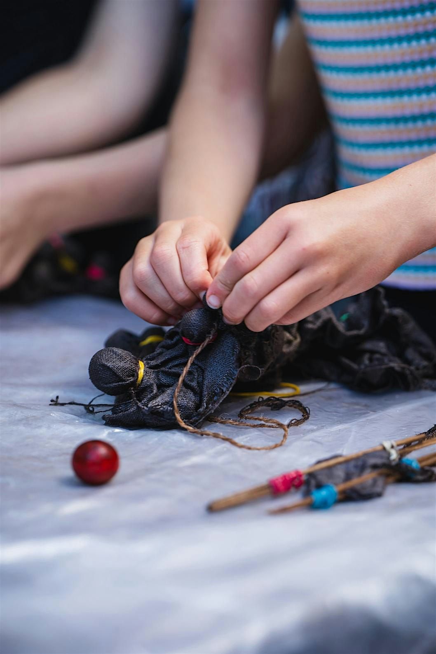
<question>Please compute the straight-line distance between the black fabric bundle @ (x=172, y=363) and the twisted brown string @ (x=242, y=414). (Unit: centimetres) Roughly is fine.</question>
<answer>About 7 centimetres.</answer>
